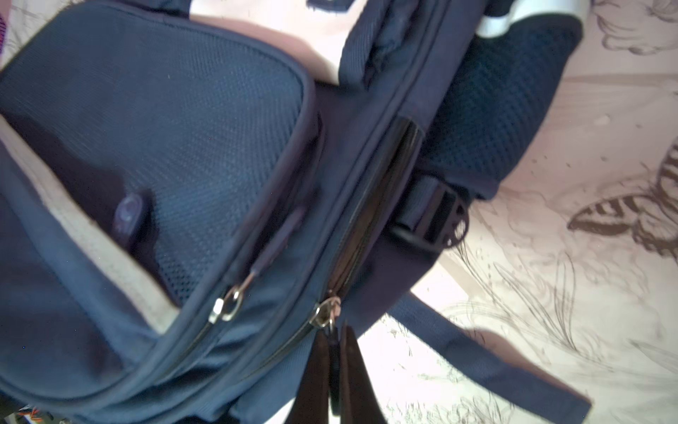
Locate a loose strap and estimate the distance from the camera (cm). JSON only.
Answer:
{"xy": [477, 352], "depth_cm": 17.6}

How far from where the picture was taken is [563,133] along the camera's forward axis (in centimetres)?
16.2

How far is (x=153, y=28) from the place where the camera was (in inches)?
5.57

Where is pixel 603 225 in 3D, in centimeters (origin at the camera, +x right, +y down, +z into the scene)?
(17.8, 1.1, 15.7)

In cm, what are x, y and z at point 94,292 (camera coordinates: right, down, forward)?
(-8.9, 3.0, 8.9)

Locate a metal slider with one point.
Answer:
(325, 311)

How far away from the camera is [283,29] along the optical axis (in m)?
0.111

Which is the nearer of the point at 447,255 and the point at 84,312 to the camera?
the point at 84,312

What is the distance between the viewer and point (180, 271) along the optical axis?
0.086m

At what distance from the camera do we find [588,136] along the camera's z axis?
6.23 inches

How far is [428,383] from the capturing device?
7.41 inches

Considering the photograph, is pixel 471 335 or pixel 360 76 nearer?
pixel 360 76

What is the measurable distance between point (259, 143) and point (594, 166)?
8.35 inches

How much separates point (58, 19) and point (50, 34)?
1.2 centimetres

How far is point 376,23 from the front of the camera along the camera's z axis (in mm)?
102

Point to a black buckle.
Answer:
(436, 216)

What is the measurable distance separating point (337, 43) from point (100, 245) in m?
0.124

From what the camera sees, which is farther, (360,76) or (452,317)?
(452,317)

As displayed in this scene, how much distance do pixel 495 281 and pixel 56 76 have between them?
329 mm

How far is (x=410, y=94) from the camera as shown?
104 mm
